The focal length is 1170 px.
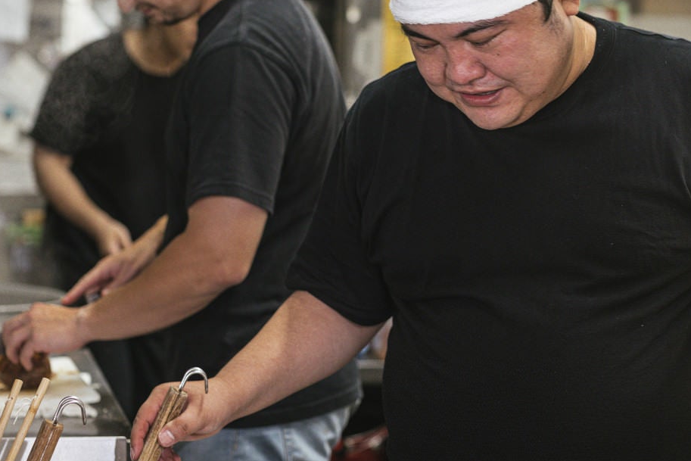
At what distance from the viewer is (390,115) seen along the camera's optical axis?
1.67m

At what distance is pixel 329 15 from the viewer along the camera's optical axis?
4.27m

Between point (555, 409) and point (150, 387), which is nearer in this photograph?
point (555, 409)

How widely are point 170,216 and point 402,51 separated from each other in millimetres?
1973

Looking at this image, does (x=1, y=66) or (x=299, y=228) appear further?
(x=1, y=66)

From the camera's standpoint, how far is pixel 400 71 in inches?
67.5

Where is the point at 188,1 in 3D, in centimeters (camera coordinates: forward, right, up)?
(226, -30, 44)

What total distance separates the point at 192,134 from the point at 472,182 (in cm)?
71

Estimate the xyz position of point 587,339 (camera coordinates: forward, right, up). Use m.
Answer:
(1.50, 0.31, -0.14)

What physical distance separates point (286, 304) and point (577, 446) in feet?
1.65

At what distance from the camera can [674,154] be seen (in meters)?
1.47

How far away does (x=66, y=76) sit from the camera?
3.77 meters

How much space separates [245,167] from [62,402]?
64 cm

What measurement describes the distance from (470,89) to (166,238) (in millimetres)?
1011

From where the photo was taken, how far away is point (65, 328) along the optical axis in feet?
7.05

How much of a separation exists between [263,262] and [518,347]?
0.77 meters

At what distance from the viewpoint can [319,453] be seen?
7.29 ft

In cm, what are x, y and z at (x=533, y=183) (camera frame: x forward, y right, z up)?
(153, 25, 6)

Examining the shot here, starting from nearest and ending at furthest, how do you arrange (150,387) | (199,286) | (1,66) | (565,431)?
(565,431) < (199,286) < (150,387) < (1,66)

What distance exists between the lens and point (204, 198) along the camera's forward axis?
204 centimetres

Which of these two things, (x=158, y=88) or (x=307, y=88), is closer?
(x=307, y=88)

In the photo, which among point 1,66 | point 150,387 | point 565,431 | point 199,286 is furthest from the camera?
point 1,66

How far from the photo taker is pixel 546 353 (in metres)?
1.51
